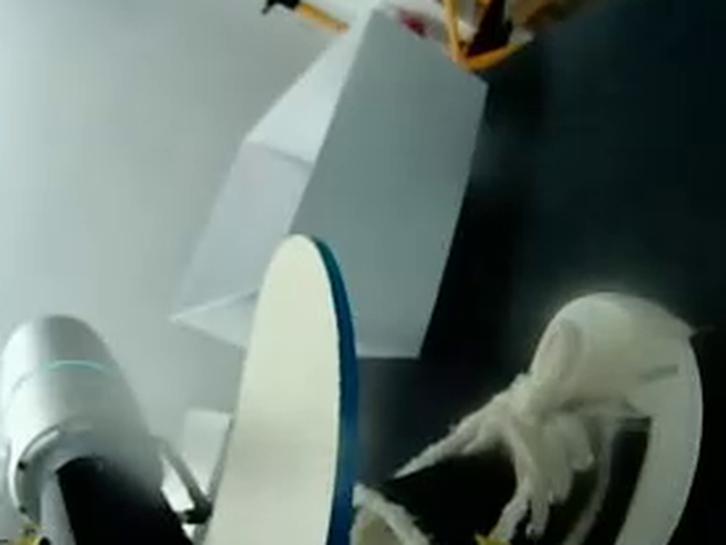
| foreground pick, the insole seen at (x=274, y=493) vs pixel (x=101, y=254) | insole seen at (x=274, y=493) |
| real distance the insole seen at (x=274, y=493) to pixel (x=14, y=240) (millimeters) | 1540 |
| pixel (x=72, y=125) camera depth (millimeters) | 1486 |
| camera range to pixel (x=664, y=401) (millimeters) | 210 |
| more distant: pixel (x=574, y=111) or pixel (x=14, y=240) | pixel (x=14, y=240) |
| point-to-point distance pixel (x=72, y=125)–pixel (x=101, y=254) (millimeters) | 423 |
